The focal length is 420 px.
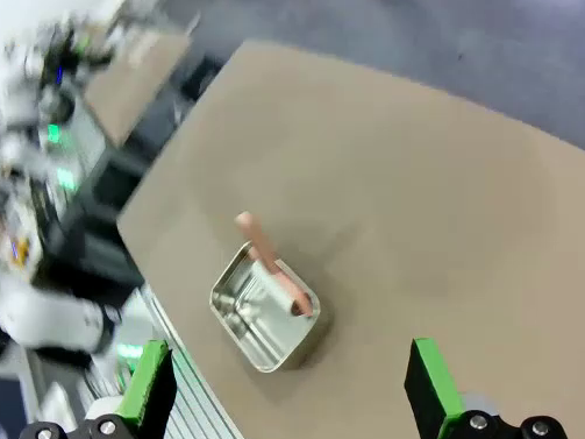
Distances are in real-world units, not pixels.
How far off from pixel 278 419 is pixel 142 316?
1.969 feet

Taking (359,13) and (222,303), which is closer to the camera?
(222,303)

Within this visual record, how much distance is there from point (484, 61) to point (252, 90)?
3.845ft

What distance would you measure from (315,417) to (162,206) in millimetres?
600

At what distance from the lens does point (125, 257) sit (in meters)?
2.092

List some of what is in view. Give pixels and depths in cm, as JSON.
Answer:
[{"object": "pan", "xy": [264, 321], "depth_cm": 62.7}]

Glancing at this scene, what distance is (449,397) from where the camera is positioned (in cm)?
9.9

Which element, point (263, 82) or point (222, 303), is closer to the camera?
point (222, 303)

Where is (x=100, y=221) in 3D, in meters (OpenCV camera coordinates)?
(-1.009, 0.004, 2.063)

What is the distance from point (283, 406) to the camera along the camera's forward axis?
1.798 feet

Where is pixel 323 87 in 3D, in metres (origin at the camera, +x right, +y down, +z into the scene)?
(0.057, -0.245, 0.757)

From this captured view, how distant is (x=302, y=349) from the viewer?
0.534 metres

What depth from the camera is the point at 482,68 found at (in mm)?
1557

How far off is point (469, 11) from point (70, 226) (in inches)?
84.51

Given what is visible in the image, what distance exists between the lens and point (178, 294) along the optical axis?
2.535ft

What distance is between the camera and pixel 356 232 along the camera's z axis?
59.2cm

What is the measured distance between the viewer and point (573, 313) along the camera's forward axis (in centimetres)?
37.8

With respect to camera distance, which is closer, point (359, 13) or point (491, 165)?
point (491, 165)
